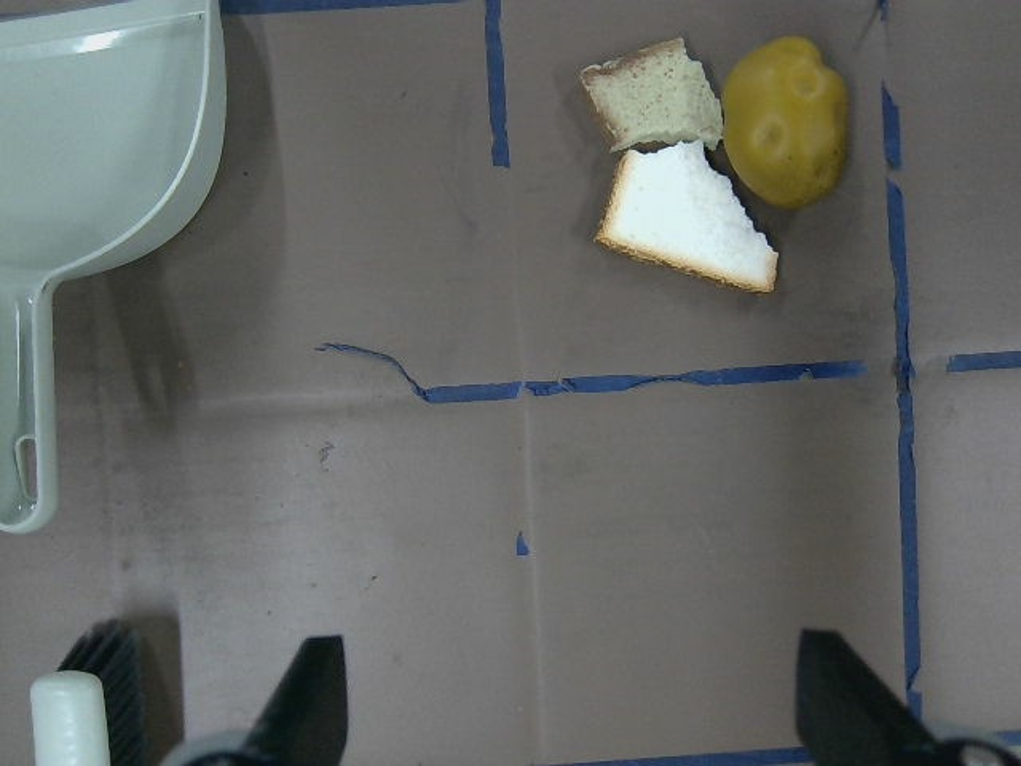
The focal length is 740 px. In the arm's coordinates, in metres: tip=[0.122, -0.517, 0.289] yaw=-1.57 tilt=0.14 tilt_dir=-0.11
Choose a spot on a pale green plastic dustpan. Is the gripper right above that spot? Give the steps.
Pale green plastic dustpan: pixel (112, 88)
Spot straight below the gripper: (528, 491)
Gap right in the image ~ -0.241 m
Gap up in the image ~ 0.244 m
Image right, in the arm's axes = (cos(yaw), sin(yaw)) = (cos(-1.57), sin(-1.57)) = (0.001, -1.000)
Image up, in the arm's axes = (-sin(yaw), cos(yaw)) = (1.000, 0.001)
Move = gap right * image right + gap up * image up = -0.241 * (0.001, -1.000) + 0.244 * (1.000, 0.001) = (0.244, 0.241) m
Target = tip + move = (0.122, -0.517) + (0.244, 0.241) = (0.366, -0.276) m
Distance to move = sqrt(0.244**2 + 0.241**2) = 0.343 m
Lined up (within 0.02 m)? 0.343 >= 0.02, so no
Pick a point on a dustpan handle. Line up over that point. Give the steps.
Dustpan handle: pixel (26, 323)
Spot straight below the gripper: (528, 491)
Gap right in the image ~ -0.258 m
Gap up in the image ~ 0.100 m
Image right, in the arm's axes = (cos(yaw), sin(yaw)) = (cos(-1.57), sin(-1.57)) = (0.001, -1.000)
Image up, in the arm's axes = (-sin(yaw), cos(yaw)) = (1.000, 0.001)
Move = gap right * image right + gap up * image up = -0.258 * (0.001, -1.000) + 0.100 * (1.000, 0.001) = (0.100, 0.258) m
Target = tip + move = (0.122, -0.517) + (0.100, 0.258) = (0.222, -0.259) m
Distance to move = sqrt(0.100**2 + 0.258**2) = 0.277 m
Lined up before moving (within 0.02 m)? 0.277 >= 0.02, so no
